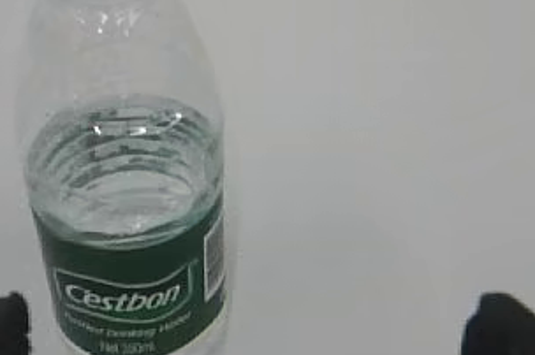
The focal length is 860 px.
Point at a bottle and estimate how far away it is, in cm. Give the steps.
Position in the image: (120, 115)
Opposite edges: (18, 135), (222, 131)
Size in pixels = sqrt((222 - 18)^2 + (135 - 131)^2) = 204 px
Real size ≈ 5.8 cm
Depth = focal length * real size / size in pixels = 860 * 5.8 / 204 = 24.5 cm
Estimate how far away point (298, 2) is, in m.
0.496
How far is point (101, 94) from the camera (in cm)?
23.2
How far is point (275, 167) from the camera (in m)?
0.392
